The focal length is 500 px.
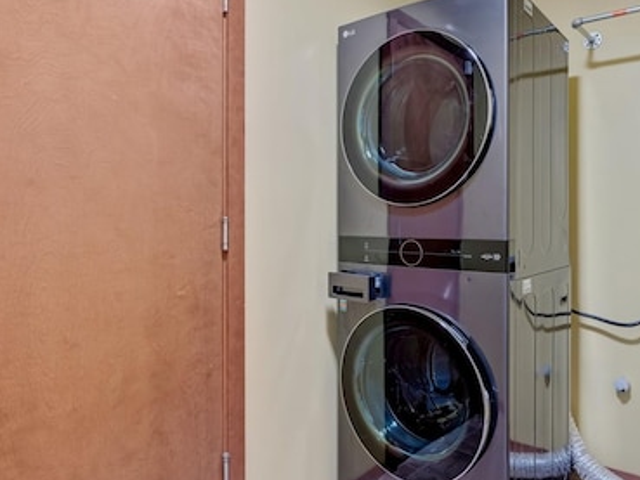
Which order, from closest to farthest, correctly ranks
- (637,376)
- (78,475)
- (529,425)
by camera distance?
1. (78,475)
2. (529,425)
3. (637,376)

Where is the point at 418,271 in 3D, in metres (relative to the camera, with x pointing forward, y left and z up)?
(1.58, -0.32, -0.10)

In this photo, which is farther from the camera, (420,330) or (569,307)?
(569,307)

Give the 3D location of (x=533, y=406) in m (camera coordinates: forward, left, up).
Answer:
(1.60, -0.70, -0.55)

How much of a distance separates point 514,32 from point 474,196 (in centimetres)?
50

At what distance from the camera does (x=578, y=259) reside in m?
2.06

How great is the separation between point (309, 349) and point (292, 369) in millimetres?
100

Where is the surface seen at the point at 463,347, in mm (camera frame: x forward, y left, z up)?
(1465, -433, -319)

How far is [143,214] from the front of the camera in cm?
138

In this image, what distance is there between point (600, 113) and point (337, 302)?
134 centimetres

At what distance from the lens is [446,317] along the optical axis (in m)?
1.51

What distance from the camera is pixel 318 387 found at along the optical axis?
6.18 feet

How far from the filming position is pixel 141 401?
4.60 ft

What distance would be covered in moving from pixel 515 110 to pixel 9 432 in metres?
1.51

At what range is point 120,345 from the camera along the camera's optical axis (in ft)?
4.46

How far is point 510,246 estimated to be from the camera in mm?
1400

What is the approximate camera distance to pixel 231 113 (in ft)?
5.09

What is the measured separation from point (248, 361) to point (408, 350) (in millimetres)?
524

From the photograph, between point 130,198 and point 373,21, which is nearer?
point 130,198

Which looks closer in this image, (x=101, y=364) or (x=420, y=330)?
(x=101, y=364)

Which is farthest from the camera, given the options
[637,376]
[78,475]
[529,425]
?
[637,376]

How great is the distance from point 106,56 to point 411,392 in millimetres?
1353

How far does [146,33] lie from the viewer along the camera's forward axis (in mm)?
1365
